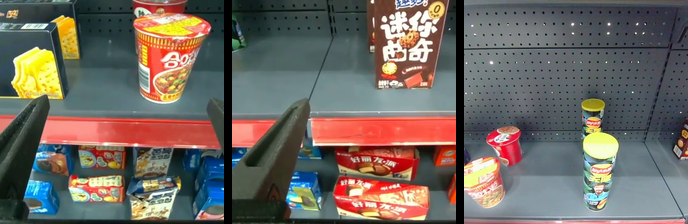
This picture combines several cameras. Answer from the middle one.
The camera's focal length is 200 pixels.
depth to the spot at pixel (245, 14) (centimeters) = 51
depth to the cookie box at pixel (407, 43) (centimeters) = 27
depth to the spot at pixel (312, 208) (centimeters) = 60
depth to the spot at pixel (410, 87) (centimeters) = 31
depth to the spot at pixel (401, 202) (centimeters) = 48
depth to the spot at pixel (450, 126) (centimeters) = 27
